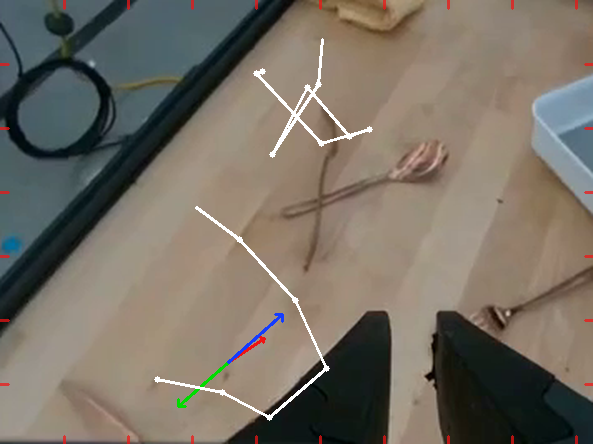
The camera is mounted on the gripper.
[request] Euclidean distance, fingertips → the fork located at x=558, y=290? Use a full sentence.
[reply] The distance from the fingertips to the fork located at x=558, y=290 is 14.2 in.
